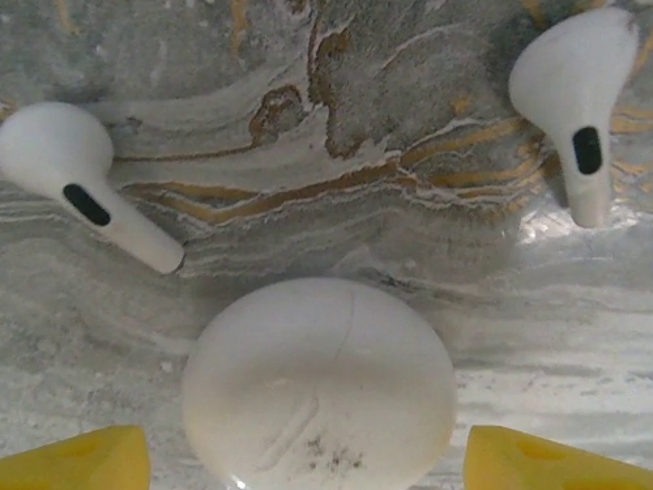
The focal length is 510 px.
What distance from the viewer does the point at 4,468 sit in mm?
66

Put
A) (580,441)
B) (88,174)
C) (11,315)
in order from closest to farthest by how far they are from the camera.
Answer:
(88,174) < (11,315) < (580,441)

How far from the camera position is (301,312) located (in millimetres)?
81

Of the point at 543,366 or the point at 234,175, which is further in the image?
the point at 543,366

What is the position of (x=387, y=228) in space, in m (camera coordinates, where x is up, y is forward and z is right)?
(0.003, 0.089, 0.010)

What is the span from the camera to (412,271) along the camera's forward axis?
0.306ft

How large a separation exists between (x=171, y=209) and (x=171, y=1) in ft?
0.105

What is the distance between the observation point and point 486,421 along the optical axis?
0.113 metres

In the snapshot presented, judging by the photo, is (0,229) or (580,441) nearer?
(0,229)

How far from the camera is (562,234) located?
0.091 metres

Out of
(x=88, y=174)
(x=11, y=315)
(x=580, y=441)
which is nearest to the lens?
(x=88, y=174)

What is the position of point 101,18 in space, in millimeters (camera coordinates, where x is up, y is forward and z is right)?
(32, 71, -32)

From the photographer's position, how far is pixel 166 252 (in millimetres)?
84

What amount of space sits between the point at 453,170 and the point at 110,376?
0.080 metres

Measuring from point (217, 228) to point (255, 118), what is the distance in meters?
0.020

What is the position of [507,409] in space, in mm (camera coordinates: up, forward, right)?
(-36, 111, 39)

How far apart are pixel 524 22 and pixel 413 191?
0.029m

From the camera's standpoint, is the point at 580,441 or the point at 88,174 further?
the point at 580,441

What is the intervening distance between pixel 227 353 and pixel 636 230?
0.073m

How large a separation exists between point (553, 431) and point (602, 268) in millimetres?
43

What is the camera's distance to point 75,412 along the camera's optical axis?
109mm

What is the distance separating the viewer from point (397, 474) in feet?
0.293

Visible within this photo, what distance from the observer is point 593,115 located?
2.63 inches
